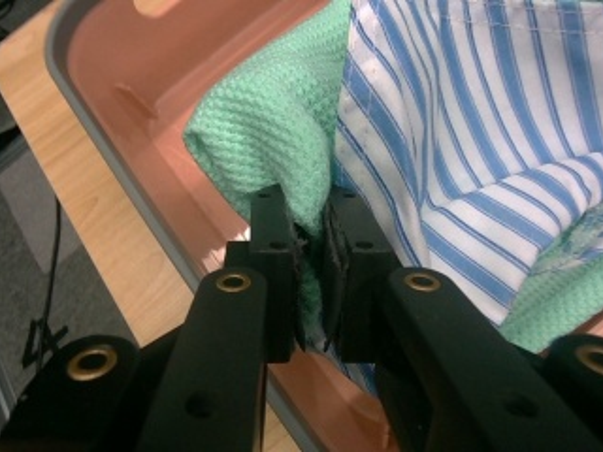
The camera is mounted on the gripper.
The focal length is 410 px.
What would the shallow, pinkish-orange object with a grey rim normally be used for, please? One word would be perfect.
Carrying
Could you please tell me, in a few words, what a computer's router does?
Directs data between networks.
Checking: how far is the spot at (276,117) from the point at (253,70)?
Approximately 0.018 metres.
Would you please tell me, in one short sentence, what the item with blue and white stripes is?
It is a piece of striped fabric, such as a cloth or towel.
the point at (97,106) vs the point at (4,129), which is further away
It's the point at (4,129).
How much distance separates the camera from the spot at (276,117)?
It's about 0.103 metres away.
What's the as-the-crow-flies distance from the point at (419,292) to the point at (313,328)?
Best guess: 0.039 metres.
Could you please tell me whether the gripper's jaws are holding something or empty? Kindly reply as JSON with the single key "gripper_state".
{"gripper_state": "holding something"}
